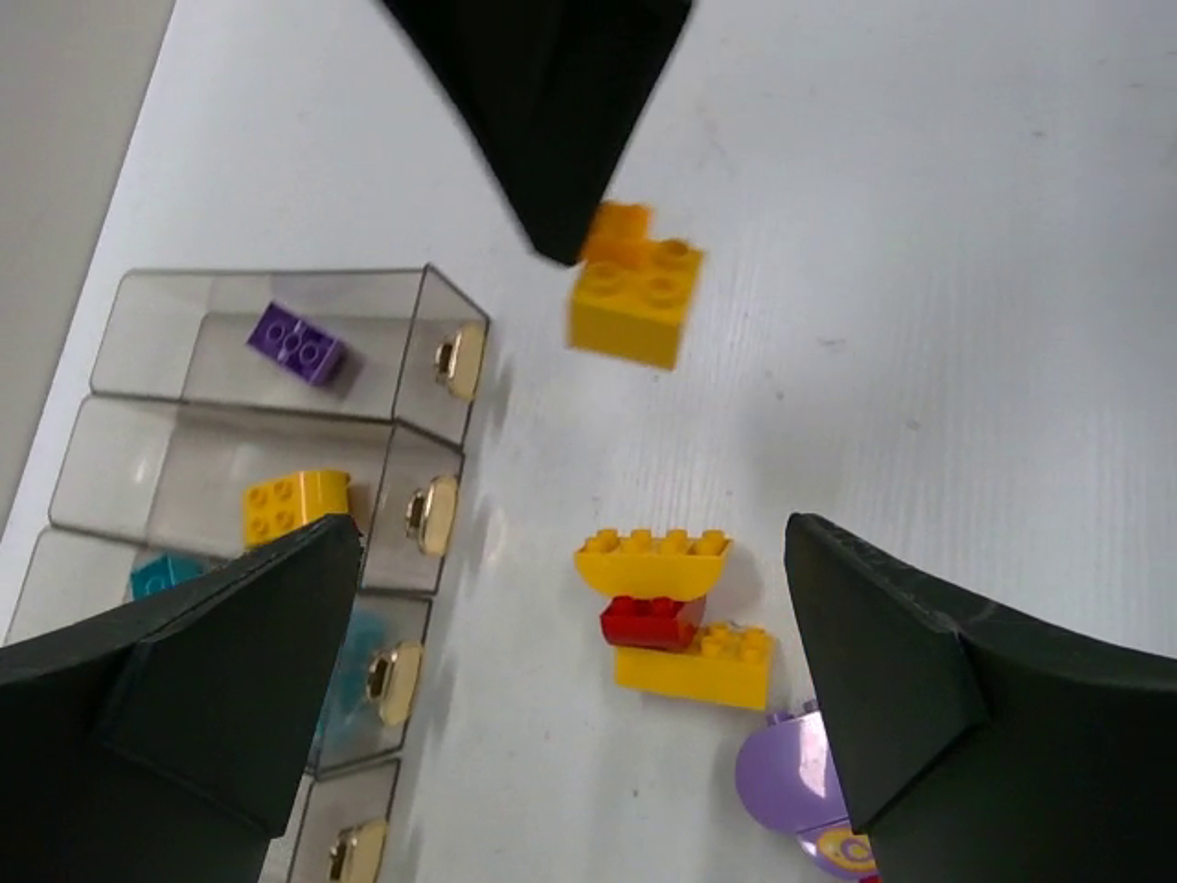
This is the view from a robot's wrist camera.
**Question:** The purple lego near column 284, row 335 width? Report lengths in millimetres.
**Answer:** It measures about 29 millimetres.

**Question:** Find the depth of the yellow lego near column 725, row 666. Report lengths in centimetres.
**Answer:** Depth: 28.6 centimetres.

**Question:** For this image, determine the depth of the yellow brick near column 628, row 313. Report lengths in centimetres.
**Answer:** Roughly 19.3 centimetres.

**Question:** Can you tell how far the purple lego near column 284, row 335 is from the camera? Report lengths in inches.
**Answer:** 16.8 inches.

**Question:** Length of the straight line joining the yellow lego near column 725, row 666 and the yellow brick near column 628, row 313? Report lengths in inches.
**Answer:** Looks like 6.3 inches.

